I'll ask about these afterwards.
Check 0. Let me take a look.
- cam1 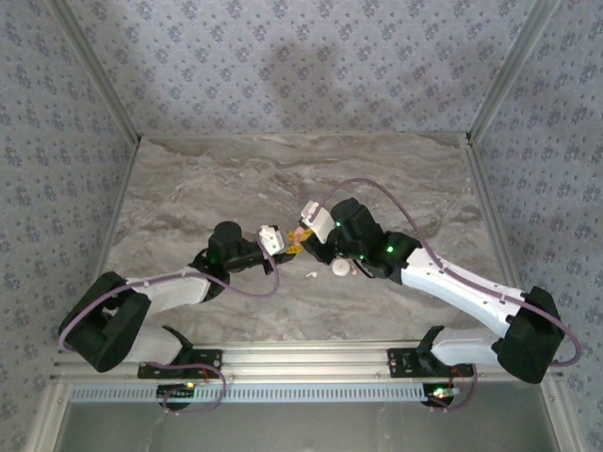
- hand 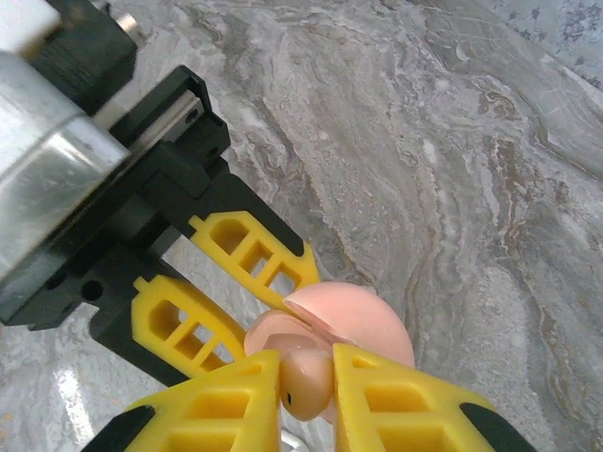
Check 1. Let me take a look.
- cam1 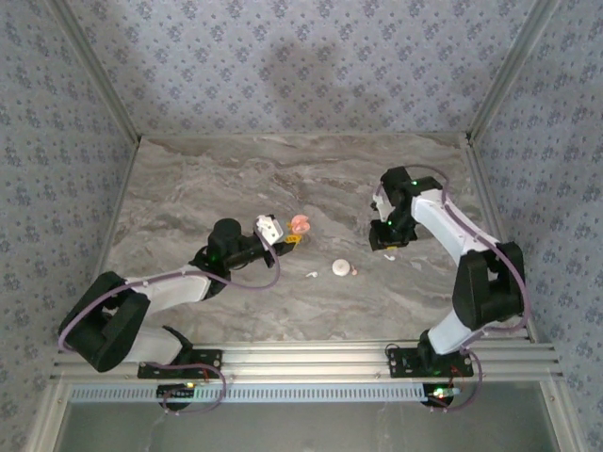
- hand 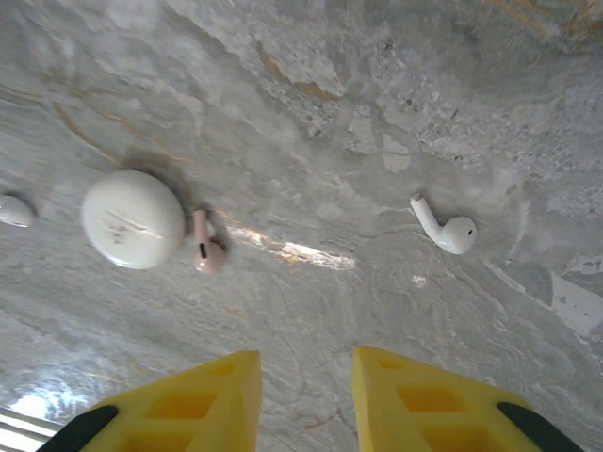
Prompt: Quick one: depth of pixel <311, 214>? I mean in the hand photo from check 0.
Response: That's 0.345 m.

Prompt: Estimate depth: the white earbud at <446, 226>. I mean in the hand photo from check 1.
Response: Roughly 0.159 m.

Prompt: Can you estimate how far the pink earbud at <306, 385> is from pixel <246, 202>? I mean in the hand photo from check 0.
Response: That's roughly 0.061 m.

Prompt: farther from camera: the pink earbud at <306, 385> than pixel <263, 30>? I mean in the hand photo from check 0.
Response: no

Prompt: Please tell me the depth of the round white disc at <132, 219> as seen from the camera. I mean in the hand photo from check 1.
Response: Close to 0.167 m.

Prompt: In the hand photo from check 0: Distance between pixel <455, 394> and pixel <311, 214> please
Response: Around 0.283 m.

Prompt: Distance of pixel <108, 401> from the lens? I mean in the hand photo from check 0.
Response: 0.262 m.

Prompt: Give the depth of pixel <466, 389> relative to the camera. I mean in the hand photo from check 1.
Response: Close to 0.068 m.

